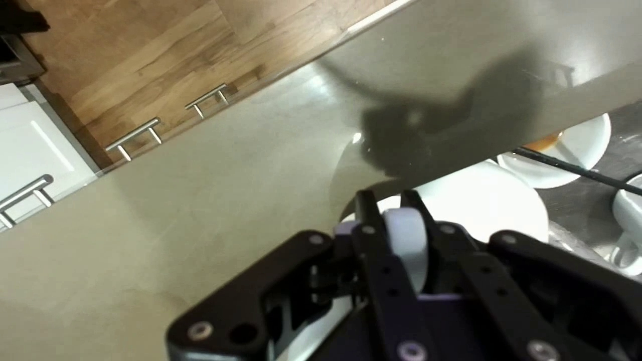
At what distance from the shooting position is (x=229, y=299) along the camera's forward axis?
95mm

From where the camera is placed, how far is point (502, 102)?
19.3 centimetres

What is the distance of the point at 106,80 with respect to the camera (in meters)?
1.22

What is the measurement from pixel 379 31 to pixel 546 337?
15.6cm

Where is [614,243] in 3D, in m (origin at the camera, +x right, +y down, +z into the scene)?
(0.327, 0.070, 0.414)

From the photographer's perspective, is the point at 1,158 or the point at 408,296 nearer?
the point at 408,296

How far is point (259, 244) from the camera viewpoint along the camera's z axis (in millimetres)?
256

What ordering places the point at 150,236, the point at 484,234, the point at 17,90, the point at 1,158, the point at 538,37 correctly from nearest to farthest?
the point at 538,37
the point at 150,236
the point at 484,234
the point at 1,158
the point at 17,90

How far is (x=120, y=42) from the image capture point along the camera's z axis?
1156 millimetres

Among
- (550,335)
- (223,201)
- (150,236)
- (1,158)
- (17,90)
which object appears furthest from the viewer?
(17,90)

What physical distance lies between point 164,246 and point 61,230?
0.08 meters

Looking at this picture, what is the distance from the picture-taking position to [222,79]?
1.16 meters

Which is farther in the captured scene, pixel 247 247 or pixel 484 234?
pixel 484 234

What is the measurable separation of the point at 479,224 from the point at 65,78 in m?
1.41

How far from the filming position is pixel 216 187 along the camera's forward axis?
24.0cm

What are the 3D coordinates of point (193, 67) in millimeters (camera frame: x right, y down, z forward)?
(-406, -358, 1156)

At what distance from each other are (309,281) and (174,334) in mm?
45

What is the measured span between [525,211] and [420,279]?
0.750ft

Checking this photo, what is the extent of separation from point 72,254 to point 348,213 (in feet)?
0.72

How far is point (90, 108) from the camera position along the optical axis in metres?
1.27

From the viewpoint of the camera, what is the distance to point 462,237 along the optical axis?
0.12m

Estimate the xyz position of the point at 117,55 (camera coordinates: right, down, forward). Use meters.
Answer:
(-0.657, -0.403, 1.176)

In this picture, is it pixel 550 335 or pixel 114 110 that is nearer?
pixel 550 335
